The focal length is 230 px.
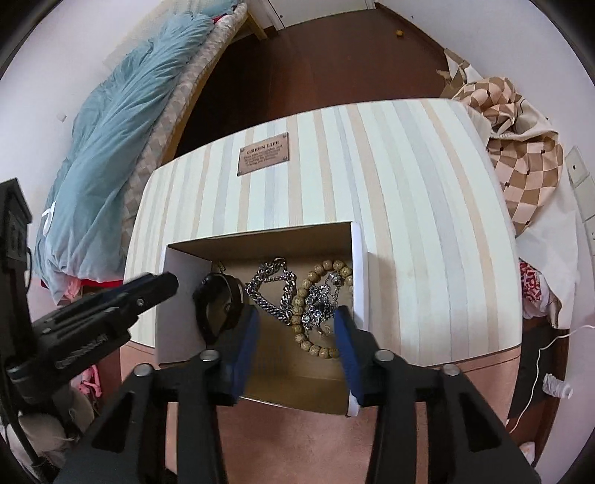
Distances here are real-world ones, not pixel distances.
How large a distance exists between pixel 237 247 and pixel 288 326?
0.087 metres

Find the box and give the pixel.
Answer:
(358,260)

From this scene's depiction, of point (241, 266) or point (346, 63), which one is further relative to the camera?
point (346, 63)

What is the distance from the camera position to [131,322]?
0.109 m

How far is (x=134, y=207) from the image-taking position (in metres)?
0.436

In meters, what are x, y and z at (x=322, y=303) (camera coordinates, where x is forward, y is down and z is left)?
(0.199, 0.045, -0.023)

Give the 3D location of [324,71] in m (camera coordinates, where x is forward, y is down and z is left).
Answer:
(0.924, -0.958, -0.151)

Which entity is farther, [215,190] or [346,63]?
[346,63]

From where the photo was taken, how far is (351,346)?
0.079 m

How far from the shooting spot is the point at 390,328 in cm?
17.5

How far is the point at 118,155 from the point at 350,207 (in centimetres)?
50.5

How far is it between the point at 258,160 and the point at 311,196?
9.9 centimetres

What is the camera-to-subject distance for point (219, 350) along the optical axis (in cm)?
7.7

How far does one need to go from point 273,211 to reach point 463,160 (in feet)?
0.717

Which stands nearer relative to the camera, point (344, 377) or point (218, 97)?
point (344, 377)

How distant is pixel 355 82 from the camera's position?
2.723ft

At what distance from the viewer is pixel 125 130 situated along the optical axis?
0.375 m

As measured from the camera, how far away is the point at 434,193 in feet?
0.610
